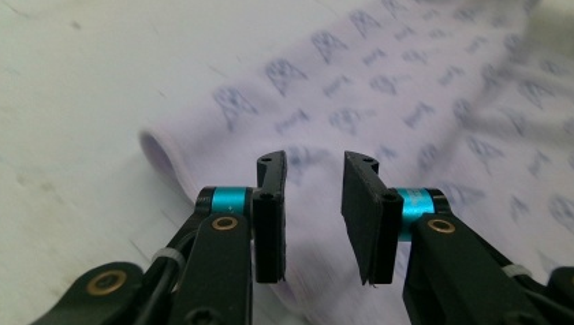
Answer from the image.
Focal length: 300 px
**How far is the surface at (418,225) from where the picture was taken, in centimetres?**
roughly 7.2 cm

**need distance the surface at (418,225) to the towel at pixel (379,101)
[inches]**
roughly 6.3 in

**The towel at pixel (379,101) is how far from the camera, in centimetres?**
roughly 21.7 cm

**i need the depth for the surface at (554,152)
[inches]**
roughly 8.6 in

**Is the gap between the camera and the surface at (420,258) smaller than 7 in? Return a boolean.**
true

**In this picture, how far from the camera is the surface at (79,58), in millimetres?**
roughly 204 mm

